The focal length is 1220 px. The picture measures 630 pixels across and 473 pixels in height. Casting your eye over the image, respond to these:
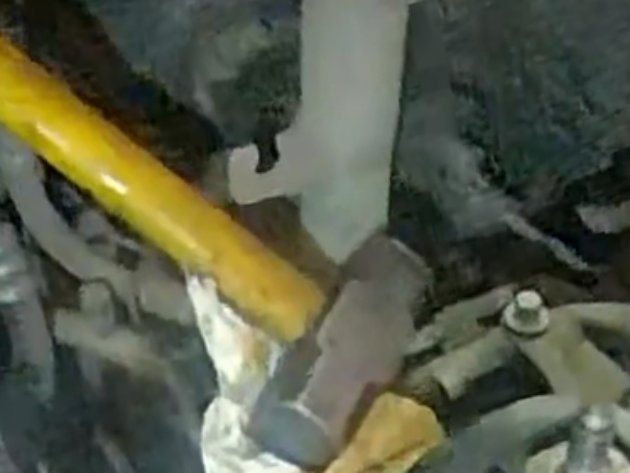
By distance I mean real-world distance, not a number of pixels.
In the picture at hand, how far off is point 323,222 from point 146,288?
9.8 centimetres

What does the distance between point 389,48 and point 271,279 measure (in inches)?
4.26

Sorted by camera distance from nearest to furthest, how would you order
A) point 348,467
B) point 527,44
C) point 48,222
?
point 348,467
point 527,44
point 48,222

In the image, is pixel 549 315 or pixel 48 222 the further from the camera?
pixel 48 222

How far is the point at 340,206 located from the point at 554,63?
0.115 metres

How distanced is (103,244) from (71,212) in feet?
0.073

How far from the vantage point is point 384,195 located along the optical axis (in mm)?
559

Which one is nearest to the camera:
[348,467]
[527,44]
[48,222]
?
[348,467]

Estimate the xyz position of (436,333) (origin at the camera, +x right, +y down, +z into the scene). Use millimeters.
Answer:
(54, 43, 544)

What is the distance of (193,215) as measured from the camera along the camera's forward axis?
0.500 meters

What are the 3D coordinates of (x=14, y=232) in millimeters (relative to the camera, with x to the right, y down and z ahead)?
(-142, -2, 569)

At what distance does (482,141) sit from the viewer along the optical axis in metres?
0.560

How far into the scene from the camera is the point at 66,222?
23.15 inches

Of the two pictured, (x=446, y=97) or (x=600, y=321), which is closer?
(x=600, y=321)

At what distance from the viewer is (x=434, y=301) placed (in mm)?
565

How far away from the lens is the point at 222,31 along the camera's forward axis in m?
0.569

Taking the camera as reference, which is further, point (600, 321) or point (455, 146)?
point (455, 146)

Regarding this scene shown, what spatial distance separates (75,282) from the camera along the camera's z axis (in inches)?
23.30

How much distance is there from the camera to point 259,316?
0.502 m

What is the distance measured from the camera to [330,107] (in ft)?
1.747

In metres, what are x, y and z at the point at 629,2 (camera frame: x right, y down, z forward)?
(0.131, -0.098, 0.510)

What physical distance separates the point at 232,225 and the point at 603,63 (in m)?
0.177

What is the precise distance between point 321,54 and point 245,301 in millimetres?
110
